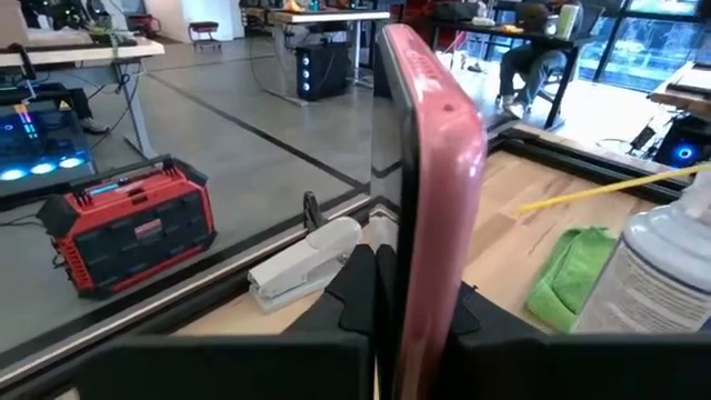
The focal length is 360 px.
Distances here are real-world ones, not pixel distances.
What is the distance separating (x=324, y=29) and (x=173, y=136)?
1.880 metres

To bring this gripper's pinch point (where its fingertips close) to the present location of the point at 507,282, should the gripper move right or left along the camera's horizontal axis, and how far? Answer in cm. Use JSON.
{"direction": "right", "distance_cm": 14.8}

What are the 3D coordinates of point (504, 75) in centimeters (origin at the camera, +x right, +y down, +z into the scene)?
(144.9, -127.2, 353.3)

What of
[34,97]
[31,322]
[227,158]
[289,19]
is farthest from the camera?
[289,19]

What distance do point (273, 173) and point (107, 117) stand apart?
1575 mm

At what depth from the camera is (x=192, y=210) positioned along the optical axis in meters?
1.492

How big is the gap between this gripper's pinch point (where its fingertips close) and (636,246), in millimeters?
158

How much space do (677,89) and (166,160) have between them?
2341 mm

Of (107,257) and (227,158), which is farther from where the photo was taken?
(227,158)

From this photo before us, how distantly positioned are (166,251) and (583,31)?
3.414 meters

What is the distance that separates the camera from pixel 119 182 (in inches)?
54.13

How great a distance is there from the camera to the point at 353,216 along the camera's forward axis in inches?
17.66

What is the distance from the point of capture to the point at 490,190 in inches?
21.68

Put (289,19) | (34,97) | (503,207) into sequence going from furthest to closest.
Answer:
(289,19) → (34,97) → (503,207)

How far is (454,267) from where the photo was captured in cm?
5.7

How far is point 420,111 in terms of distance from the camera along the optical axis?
5.5cm

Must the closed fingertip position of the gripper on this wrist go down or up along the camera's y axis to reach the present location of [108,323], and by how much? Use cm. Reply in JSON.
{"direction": "down", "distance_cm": 8.1}

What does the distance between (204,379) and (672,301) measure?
23.4 centimetres

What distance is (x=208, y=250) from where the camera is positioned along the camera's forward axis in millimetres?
1667

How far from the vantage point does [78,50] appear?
1781 mm

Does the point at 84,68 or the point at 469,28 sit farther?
the point at 469,28

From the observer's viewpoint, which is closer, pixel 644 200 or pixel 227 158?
pixel 644 200

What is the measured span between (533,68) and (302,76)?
7.197 ft

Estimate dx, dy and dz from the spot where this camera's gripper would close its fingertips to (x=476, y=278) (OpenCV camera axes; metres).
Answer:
(0.116, 0.061, 0.276)

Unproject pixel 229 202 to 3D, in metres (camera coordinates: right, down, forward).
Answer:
(-0.728, -0.005, 2.028)

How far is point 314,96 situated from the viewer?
368.5 centimetres

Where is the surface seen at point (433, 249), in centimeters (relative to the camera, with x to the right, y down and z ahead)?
(1.2, 0.7, 5.5)
